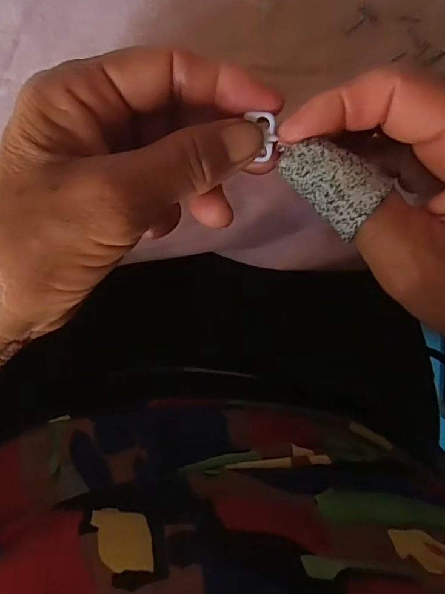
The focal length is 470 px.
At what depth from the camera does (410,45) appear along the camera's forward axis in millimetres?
232

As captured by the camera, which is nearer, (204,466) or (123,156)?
(123,156)

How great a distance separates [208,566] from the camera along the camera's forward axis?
0.16 meters

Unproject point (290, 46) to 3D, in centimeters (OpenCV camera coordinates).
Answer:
(3.3, -12.2, 21.9)

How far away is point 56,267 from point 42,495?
110 mm

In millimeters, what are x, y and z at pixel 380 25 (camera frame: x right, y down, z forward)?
(78, -135, 226)

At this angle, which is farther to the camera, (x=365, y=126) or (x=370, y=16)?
(x=370, y=16)

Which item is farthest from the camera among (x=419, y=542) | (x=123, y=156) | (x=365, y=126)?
(x=419, y=542)

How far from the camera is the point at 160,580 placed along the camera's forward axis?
150mm

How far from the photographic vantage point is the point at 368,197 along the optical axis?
0.16 m

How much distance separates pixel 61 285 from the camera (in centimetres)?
14.3

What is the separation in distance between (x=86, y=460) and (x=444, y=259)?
0.537 feet

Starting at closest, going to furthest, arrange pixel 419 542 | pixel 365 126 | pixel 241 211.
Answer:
pixel 365 126
pixel 419 542
pixel 241 211

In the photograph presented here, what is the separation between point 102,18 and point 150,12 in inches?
0.88

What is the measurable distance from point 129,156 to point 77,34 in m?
0.10

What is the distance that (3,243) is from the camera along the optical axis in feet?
0.43

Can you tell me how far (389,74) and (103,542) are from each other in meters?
0.18

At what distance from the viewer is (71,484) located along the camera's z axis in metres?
0.20

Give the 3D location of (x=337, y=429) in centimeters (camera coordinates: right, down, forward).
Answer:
(5.8, 6.6, 26.1)

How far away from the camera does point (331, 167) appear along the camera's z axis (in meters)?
0.17

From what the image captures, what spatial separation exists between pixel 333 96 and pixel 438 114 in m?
0.03

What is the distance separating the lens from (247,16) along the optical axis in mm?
211

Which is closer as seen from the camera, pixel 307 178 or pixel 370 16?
pixel 307 178
